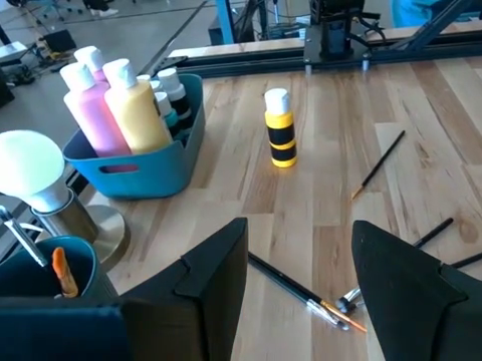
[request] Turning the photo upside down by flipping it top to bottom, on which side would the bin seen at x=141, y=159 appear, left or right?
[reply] Left.
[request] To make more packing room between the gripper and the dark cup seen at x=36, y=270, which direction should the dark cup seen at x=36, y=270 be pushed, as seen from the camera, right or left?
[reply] Left.
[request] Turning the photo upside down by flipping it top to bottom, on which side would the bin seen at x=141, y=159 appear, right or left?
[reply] Left.
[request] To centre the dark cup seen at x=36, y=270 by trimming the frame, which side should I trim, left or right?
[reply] Right.
